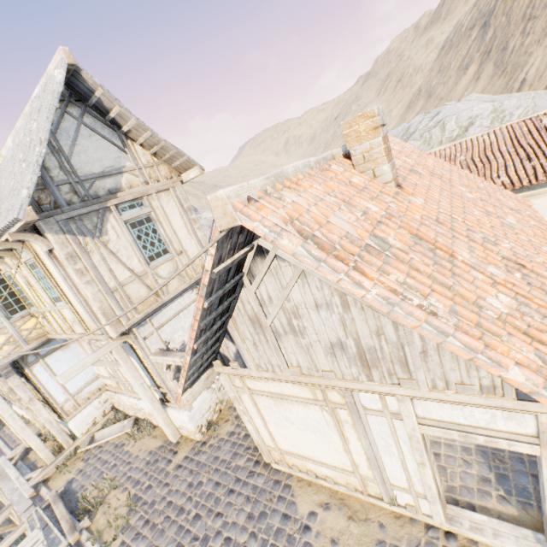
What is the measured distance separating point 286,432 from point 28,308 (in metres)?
9.06

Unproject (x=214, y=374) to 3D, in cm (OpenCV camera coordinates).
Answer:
(-117, 202, 545)

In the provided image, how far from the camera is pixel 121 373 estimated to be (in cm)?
922

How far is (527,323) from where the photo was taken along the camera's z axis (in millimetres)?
2461

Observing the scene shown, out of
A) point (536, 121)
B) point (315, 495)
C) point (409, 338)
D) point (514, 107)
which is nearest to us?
point (409, 338)

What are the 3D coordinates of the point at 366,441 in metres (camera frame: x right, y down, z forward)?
(1.49, 2.70, 4.39)

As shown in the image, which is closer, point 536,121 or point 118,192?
point 118,192

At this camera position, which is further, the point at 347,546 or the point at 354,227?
the point at 347,546

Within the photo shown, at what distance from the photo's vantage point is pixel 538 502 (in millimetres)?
4297

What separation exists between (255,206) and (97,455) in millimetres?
11048

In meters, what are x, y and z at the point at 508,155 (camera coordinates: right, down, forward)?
(8.21, -4.13, 9.54)

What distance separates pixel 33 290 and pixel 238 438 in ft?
23.3

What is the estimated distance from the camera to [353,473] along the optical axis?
16.4 ft

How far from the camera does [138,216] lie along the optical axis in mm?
7496

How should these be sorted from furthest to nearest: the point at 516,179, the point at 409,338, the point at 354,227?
the point at 516,179
the point at 409,338
the point at 354,227

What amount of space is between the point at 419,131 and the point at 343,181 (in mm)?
22786

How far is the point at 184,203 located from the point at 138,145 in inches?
77.9

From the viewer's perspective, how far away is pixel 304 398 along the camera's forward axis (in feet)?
15.4

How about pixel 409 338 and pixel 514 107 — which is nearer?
pixel 409 338

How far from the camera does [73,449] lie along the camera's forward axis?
9625 millimetres

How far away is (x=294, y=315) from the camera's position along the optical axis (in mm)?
3783

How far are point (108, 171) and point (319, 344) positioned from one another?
6922 mm

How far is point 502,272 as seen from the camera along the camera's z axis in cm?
318
